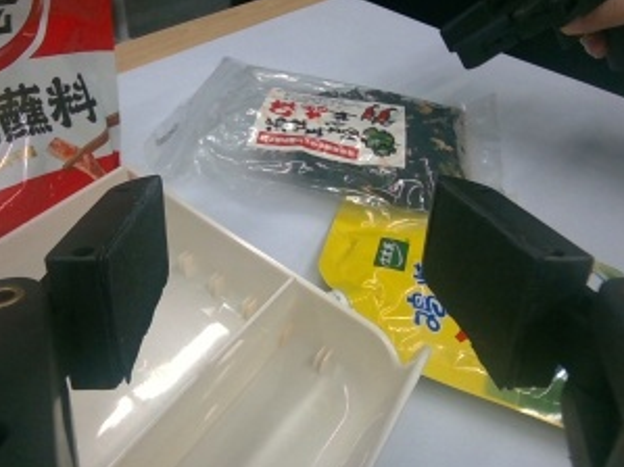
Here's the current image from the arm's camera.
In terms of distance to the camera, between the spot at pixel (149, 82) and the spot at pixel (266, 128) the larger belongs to the spot at pixel (149, 82).
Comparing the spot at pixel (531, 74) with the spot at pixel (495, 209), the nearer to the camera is the spot at pixel (495, 209).
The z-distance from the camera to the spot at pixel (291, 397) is 23.7 centimeters.
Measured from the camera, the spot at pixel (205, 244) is 25.7 centimeters away.
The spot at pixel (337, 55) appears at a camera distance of 52.5 centimeters.
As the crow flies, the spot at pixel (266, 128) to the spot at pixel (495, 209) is 29.2 centimeters.
